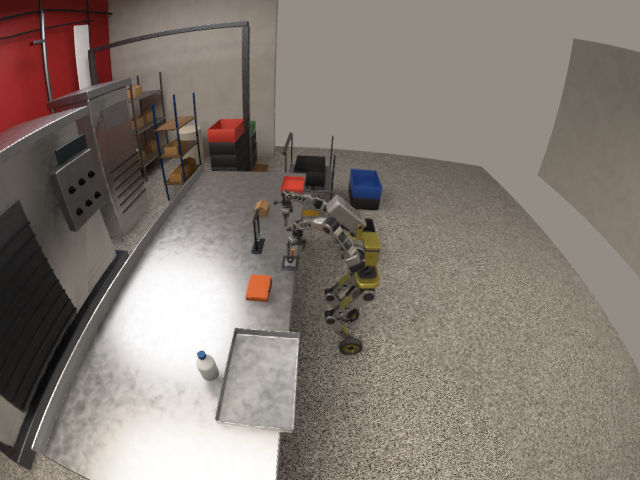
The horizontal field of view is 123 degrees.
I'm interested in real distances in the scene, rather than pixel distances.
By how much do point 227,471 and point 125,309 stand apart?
1.207m

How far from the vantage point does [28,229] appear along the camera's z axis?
4.930 ft

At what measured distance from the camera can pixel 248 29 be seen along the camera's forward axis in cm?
341.5

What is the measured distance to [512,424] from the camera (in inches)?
71.92

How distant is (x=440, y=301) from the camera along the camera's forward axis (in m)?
3.010

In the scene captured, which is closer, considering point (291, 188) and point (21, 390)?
point (21, 390)

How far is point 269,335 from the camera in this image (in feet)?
5.174

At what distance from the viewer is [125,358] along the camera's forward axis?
1.335 m

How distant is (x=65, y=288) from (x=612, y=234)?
9.011 m

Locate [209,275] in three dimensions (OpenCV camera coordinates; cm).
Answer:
(-75.8, 24.3, 193.5)

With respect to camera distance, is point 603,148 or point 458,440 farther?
point 603,148

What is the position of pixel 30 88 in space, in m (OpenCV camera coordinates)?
(-4.509, -2.360, 2.600)

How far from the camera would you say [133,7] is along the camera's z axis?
3.818 metres

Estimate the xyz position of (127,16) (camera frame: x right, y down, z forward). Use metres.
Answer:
(-3.906, -4.535, 3.914)

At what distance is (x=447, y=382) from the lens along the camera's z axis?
7.301 ft

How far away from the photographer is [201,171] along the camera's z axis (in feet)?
10.501

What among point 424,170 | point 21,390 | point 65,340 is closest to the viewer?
point 21,390

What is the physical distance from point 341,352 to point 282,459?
1.038 meters

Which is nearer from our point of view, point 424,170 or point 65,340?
point 65,340

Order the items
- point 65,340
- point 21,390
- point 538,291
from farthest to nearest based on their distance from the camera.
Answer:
point 538,291 > point 65,340 > point 21,390

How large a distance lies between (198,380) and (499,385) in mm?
2495

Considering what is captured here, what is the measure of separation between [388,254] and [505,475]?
2772 millimetres

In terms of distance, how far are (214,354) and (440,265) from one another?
9.597ft
